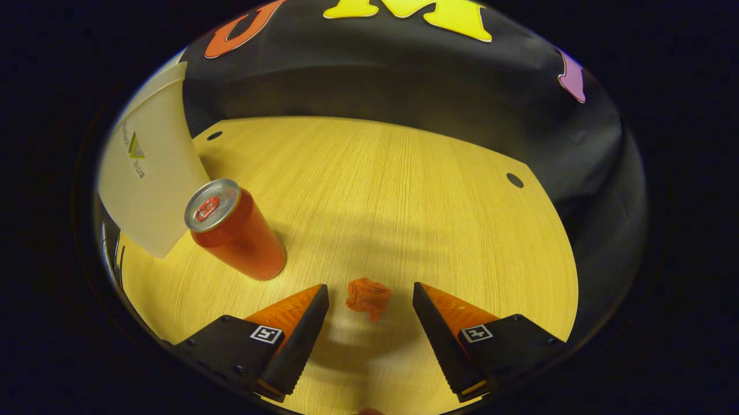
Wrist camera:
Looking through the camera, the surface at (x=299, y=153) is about 328 millimetres away.
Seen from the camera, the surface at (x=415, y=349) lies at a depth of 132 millimetres.
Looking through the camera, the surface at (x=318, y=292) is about 130 millimetres away.
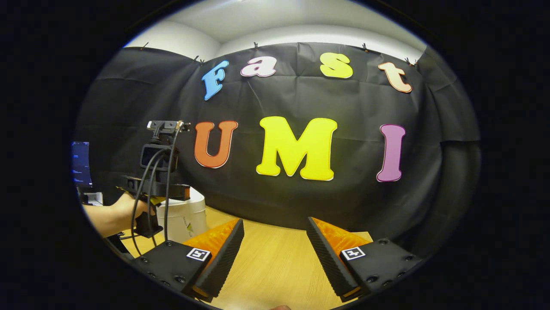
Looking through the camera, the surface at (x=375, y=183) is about 568 millimetres away.
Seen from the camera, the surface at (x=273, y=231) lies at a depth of 704 millimetres.
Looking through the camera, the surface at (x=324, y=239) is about 96 millimetres away.
